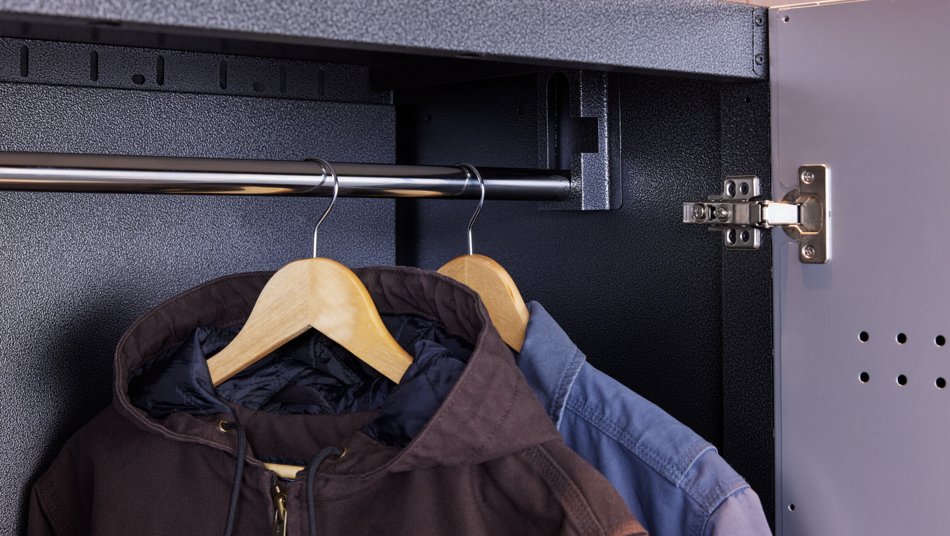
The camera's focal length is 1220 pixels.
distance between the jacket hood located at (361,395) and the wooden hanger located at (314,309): 0.102 m
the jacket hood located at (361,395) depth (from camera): 0.993 m
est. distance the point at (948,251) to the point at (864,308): 0.073 m
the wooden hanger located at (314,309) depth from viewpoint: 0.927 m
